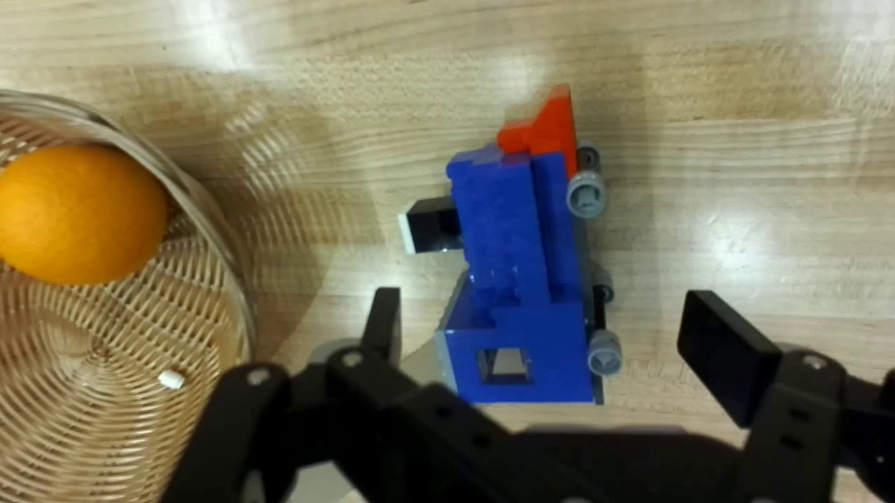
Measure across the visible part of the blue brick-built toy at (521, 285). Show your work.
Physical size ≈ 9.6 cm
Edge pixels: (506, 125), (533, 401)
Size in the image = sqrt((533 - 506)^2 + (401 - 125)^2) = 277 px
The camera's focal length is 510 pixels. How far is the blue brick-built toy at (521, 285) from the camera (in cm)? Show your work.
Distance from the camera = focal length * physical size / size in the image = 510 * 9.6 / 277 = 17.7 cm
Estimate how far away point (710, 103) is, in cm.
18.4
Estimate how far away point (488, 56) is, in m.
0.190
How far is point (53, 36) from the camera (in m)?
0.213
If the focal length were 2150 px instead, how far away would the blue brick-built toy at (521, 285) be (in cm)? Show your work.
Distance from the camera = focal length * physical size / size in the image = 2150 * 9.6 / 277 = 74.5 cm
